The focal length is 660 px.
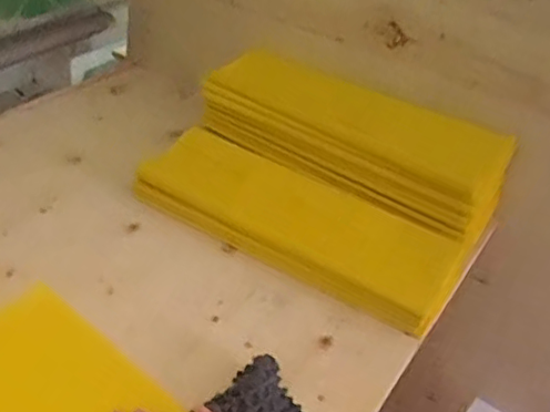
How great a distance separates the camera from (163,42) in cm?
107.3

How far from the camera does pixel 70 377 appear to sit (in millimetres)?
434

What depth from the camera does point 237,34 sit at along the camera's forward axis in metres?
1.000

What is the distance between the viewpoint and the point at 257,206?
0.743 meters

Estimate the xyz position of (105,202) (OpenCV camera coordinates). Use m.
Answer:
(-0.200, -0.005, 0.772)

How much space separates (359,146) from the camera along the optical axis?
0.785 m

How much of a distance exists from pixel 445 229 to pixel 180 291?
304 mm

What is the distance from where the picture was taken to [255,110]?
83.8cm

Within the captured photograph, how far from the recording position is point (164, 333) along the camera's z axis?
24.87 inches

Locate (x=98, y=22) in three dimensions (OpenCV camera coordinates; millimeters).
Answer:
(-291, -303, 1075)

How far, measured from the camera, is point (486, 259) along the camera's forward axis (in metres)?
0.921

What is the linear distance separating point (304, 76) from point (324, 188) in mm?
158

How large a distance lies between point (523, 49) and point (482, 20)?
0.063 meters

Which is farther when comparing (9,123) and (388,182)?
(9,123)

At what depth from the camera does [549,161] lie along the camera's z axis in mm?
816

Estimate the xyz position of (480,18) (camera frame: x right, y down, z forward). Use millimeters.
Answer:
(250, -230, 836)

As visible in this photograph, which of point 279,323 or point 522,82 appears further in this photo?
point 522,82

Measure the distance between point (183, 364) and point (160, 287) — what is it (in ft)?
0.332

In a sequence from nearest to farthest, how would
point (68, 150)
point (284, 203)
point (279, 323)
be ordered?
point (279, 323), point (284, 203), point (68, 150)

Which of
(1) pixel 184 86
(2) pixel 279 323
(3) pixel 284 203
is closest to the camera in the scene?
(2) pixel 279 323

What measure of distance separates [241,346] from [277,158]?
0.911ft

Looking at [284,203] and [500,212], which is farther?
[500,212]

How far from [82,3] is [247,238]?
21.89 inches
